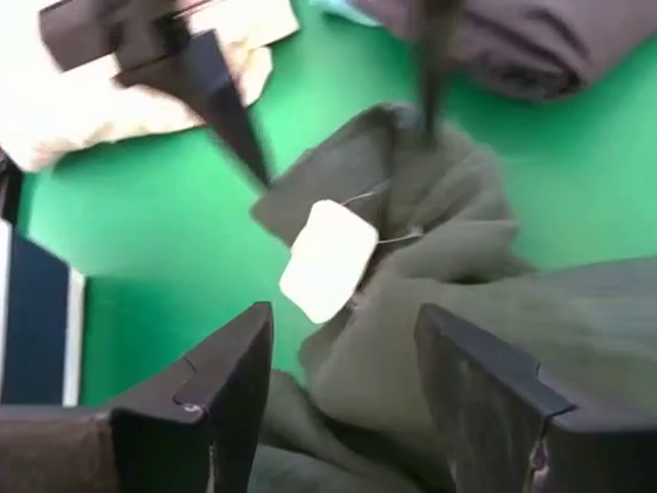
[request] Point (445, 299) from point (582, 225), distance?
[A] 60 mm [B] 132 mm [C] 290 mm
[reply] B
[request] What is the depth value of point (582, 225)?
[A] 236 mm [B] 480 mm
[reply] A
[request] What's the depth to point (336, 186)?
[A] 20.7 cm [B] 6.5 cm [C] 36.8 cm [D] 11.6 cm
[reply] A
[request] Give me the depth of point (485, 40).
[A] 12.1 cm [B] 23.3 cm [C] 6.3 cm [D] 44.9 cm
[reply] B
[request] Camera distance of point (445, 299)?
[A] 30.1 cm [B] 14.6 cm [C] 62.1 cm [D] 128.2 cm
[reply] B
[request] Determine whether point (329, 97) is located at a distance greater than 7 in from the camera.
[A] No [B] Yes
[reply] B
